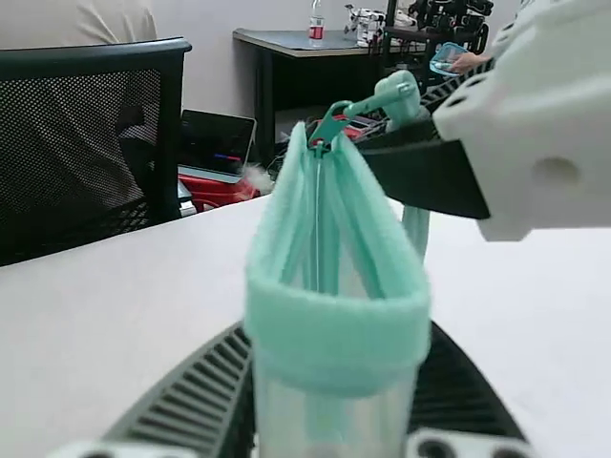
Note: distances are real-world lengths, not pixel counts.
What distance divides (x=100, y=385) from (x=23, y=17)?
578mm

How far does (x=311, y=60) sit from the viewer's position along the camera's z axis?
2521 mm

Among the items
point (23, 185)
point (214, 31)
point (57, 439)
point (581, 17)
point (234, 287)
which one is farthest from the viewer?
point (214, 31)

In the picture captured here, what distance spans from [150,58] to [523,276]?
51.5 centimetres

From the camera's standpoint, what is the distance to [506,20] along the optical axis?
242.8cm

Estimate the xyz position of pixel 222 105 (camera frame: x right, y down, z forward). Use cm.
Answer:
(-47.2, -70.5, 244.1)

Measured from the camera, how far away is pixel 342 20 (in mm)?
2757

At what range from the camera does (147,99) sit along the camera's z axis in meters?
0.60

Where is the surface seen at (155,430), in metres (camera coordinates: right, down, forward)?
(-0.030, 0.040, 0.085)

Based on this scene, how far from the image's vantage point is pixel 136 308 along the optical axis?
1.281 feet

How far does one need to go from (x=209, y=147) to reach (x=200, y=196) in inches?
7.77

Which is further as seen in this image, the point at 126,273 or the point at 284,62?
the point at 284,62

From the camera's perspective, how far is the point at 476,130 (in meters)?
0.10

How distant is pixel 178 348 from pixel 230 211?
9.51 inches

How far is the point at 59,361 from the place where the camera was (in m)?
0.34

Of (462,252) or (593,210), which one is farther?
(462,252)

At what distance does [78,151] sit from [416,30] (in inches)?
87.60

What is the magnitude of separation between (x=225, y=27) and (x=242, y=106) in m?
0.43

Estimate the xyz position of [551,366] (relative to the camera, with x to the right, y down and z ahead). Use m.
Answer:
(0.200, 0.112, 0.353)

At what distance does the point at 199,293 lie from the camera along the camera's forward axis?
0.41 metres

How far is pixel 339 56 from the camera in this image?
2607 millimetres

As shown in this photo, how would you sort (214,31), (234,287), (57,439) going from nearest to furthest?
(57,439) < (234,287) < (214,31)

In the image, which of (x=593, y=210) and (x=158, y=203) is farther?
(x=158, y=203)
